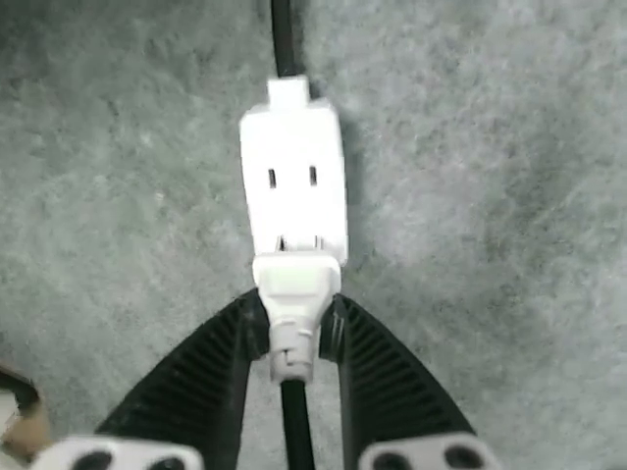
Next, the distance between the white outlet socket at pixel [293, 182] and the surface at [435, 168].
(a) 5.8 centimeters
(b) 3.9 centimeters
(c) 8.6 centimeters
(d) 12.8 centimeters
-> (a)
If you stretched a string from the surface at [196, 351] straight to the surface at [420, 327], how long would it be?
(a) 12.1 centimeters
(b) 4.3 centimeters
(c) 2.6 centimeters
(d) 7.2 centimeters
-> (a)
I want to know how far the white two-prong plug at pixel [295, 288] is from the surface at [458, 345].
(a) 24.3 centimeters
(b) 5.1 centimeters
(c) 2.3 centimeters
(d) 11.1 centimeters
-> (d)
Depth reading at the white two-prong plug at pixel [295, 288]?
(a) 7.6 centimeters
(b) 12.4 centimeters
-> (b)
Which is closer to where the photo was taken from, the surface at [196, 351] or the white outlet socket at pixel [293, 182]?
(a) the white outlet socket at pixel [293, 182]
(b) the surface at [196, 351]
-> (b)
Not the pixel distance, the real one: how far is the surface at [139, 134] from the surface at [337, 87]?
(a) 3.5 centimeters
(b) 6.6 centimeters
-> (b)
Compute the depth of the surface at [420, 327] in camera coordinates.
(a) 11.1 centimeters
(b) 6.3 centimeters
(c) 19.7 centimeters
(d) 34.7 centimeters
-> (c)
What is the distance between the camera and the surface at [435, 168]?
(a) 16.3 centimeters
(b) 7.6 centimeters
(c) 3.6 centimeters
-> (a)
